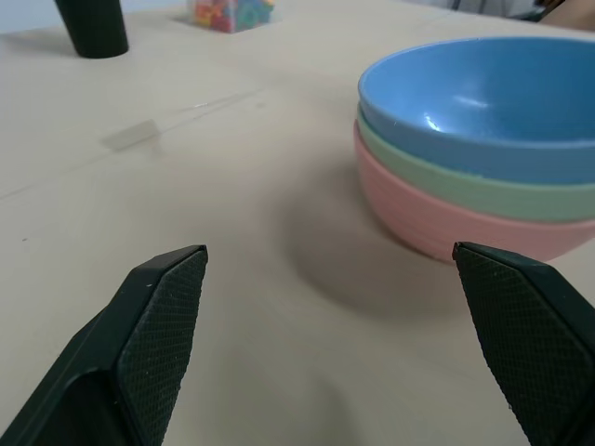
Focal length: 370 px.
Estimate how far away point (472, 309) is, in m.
0.093
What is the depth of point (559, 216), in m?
0.139
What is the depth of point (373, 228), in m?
0.224
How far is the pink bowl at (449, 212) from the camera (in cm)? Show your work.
True span ~ 9.3 cm
Edge pixels: (360, 176), (556, 256)
Apparent span = sqrt((556 - 360)**2 + (256 - 176)**2) = 212 px
Depth = focal length * true span / apparent span = 370 * 9.3 / 212 = 16.2 cm
